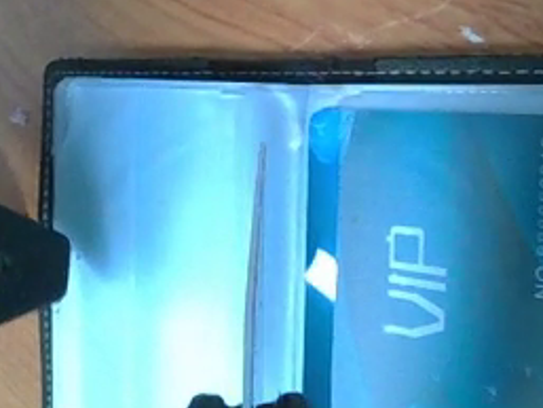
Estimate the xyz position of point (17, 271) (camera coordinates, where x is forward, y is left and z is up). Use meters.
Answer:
(0.184, 0.057, -0.015)

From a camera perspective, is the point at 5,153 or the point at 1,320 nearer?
the point at 1,320

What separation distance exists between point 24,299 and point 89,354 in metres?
0.031

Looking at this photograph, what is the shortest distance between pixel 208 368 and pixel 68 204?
2.21 inches

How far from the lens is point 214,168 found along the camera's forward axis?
7.09 inches

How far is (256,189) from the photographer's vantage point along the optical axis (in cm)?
17.0

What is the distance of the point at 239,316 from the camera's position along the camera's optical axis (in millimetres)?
180

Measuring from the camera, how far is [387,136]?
0.506 ft

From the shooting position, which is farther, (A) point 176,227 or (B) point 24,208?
(B) point 24,208

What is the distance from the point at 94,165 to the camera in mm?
202

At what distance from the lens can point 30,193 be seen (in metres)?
0.231

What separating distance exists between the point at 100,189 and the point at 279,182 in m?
0.054

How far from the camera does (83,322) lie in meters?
0.210

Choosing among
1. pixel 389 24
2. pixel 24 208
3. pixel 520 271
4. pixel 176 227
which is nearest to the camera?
pixel 520 271

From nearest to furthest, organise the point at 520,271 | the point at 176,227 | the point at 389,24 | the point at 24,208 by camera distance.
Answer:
the point at 520,271
the point at 389,24
the point at 176,227
the point at 24,208

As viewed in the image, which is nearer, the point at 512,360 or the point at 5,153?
the point at 512,360

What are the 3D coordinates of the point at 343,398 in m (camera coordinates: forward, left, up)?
(0.164, -0.014, -0.038)

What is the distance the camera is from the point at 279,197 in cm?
17.0

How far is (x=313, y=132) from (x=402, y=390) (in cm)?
5.2

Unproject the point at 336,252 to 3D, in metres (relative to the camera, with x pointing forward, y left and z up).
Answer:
(0.163, -0.013, -0.009)

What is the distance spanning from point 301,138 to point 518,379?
0.060 metres

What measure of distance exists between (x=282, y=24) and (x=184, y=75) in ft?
0.081

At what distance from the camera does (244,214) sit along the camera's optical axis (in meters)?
0.176
